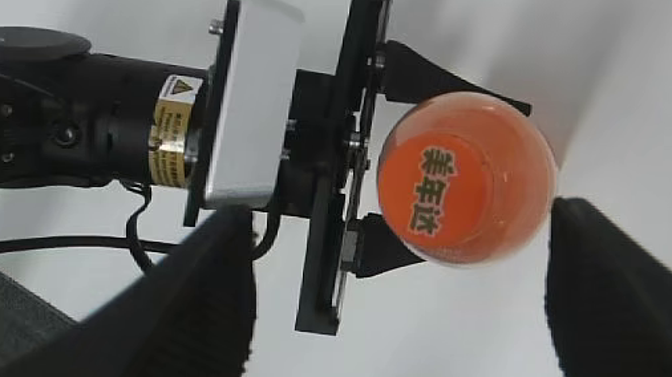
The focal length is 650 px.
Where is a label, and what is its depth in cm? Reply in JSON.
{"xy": [173, 109], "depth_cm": 27.6}
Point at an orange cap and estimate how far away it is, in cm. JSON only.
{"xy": [436, 179], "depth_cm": 16.4}
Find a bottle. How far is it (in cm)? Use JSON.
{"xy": [465, 165], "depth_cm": 16.3}
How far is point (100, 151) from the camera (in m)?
0.280
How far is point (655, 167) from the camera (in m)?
0.374
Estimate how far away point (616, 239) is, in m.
0.100
